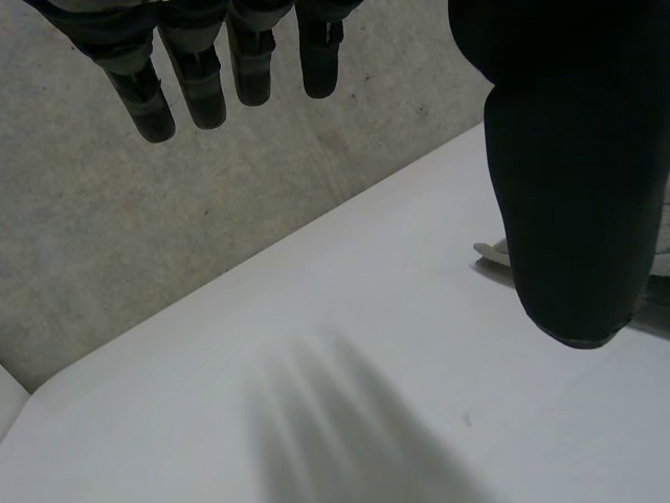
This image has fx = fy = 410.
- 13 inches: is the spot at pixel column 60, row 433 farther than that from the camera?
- yes
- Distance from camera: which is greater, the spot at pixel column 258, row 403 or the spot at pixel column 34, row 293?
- the spot at pixel column 34, row 293
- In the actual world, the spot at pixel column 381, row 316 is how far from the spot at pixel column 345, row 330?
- 1.4 inches
